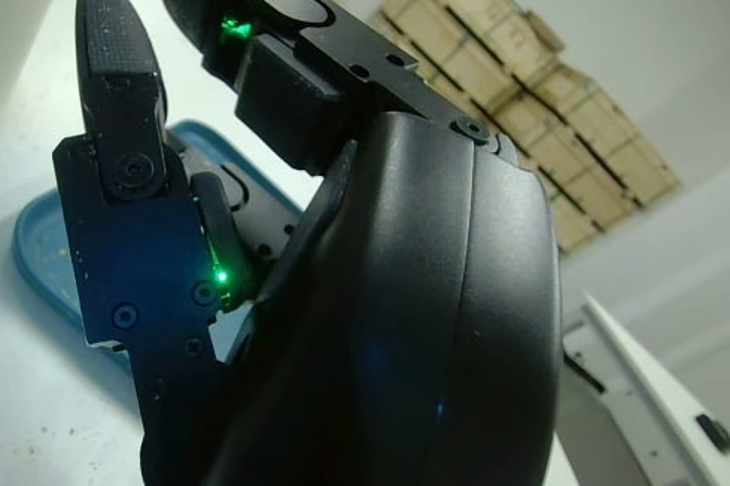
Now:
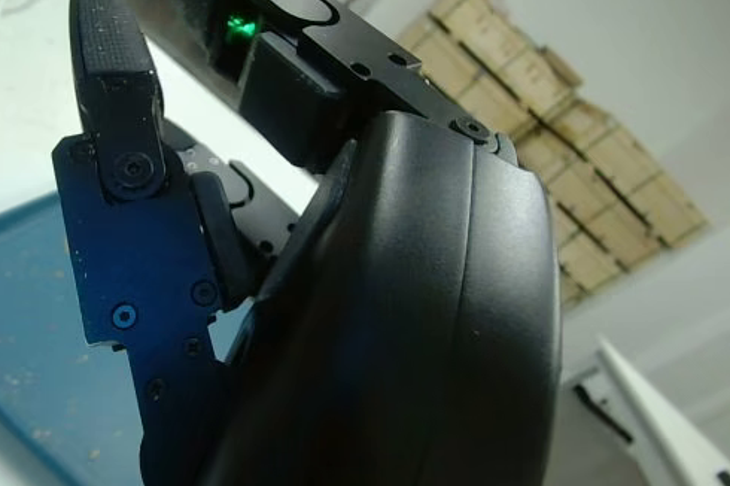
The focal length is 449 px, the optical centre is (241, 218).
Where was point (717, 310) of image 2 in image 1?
[687, 266]
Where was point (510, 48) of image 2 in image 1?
[495, 12]
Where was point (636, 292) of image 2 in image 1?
[611, 251]
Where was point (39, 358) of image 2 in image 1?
hidden
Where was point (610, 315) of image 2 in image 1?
[585, 273]
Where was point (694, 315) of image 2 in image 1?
[666, 271]
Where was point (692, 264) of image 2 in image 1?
[664, 223]
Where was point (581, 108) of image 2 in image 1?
[563, 72]
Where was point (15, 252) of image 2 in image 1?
hidden
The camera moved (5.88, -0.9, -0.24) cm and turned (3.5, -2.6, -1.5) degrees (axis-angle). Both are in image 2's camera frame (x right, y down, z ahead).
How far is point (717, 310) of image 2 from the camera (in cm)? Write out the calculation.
In image 1: (687, 266)
Lens distortion: too large to triangulate
Estimated depth ≈ 233.0 cm
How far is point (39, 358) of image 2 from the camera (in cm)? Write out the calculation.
In image 1: hidden, so can't triangulate
Estimated depth ≈ 21.5 cm
